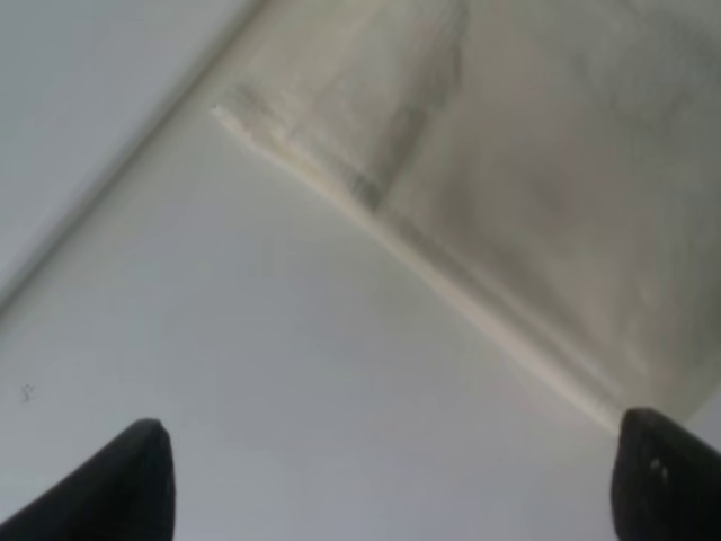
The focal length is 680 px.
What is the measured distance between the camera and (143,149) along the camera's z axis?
0.185 metres

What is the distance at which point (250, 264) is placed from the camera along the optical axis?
0.181 metres

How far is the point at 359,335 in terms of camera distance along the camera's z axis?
177mm

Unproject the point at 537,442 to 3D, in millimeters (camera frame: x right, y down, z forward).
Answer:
(45, 44, 173)

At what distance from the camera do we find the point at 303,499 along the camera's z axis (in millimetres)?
178

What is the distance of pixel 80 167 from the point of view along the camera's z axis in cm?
18.6

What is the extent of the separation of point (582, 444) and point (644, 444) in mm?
80

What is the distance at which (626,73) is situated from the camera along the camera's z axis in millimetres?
175

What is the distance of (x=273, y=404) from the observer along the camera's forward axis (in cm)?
17.9

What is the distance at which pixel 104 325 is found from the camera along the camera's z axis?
0.606 feet

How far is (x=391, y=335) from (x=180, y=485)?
2.68 inches

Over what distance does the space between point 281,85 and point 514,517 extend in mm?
126

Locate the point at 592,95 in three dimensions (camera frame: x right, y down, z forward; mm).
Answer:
(59, -44, 175)

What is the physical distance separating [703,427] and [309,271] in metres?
0.106

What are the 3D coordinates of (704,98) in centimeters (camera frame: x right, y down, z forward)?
(8.6, -4.2, 17.2)

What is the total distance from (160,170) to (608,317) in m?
0.122

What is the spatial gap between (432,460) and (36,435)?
0.347 feet

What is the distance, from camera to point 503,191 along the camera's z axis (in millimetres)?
175
